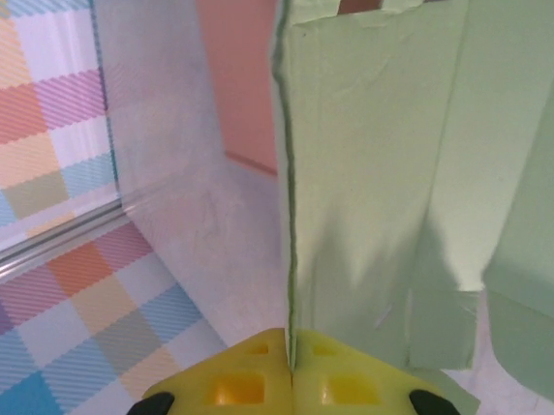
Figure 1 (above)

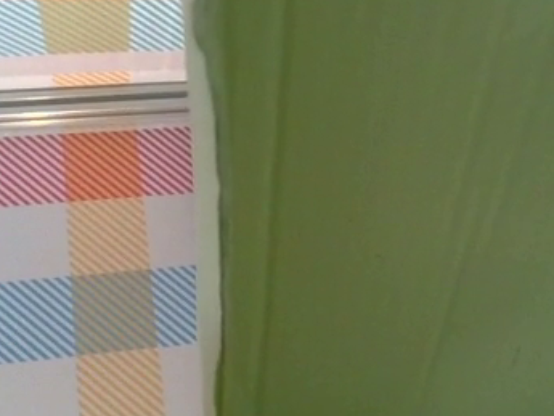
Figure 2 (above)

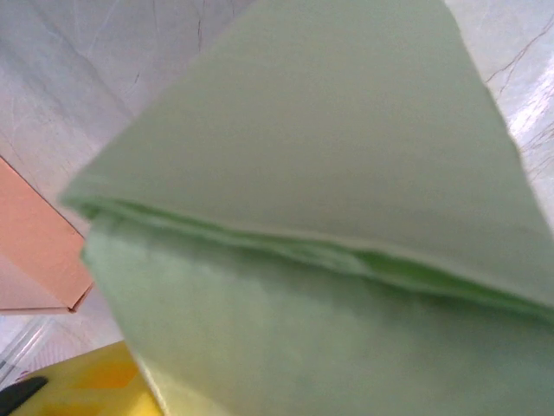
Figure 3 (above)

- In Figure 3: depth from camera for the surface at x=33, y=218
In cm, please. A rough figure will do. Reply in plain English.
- The z-distance from the camera to the surface at x=33, y=218 is 21cm.
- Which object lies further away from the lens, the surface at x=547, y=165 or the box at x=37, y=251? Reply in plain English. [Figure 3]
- Comparing the surface at x=547, y=165 with the box at x=37, y=251, the object at greater depth is the box at x=37, y=251.
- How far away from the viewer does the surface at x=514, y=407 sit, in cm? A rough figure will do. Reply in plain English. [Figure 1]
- From the lens, the surface at x=514, y=407 is about 24cm away.
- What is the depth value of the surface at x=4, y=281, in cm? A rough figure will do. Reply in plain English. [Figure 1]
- Relative to the camera, the surface at x=4, y=281 sits at a depth of 69cm.
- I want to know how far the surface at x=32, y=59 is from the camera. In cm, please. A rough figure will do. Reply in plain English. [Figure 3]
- Looking through the camera, the surface at x=32, y=59 is about 15cm away.
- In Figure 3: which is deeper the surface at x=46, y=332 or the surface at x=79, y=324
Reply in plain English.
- Of the surface at x=46, y=332 and the surface at x=79, y=324, the one with the larger depth is the surface at x=46, y=332.
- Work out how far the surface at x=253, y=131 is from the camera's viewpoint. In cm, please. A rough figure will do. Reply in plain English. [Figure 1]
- The camera is separated from the surface at x=253, y=131 by 25cm.
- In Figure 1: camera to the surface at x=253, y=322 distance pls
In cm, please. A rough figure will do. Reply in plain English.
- The camera sees the surface at x=253, y=322 at a depth of 52cm.
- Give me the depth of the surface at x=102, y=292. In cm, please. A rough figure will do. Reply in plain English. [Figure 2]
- The surface at x=102, y=292 appears at a camera distance of 67cm.
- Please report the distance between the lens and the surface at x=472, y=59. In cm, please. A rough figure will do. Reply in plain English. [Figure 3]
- Looking through the camera, the surface at x=472, y=59 is about 10cm away.
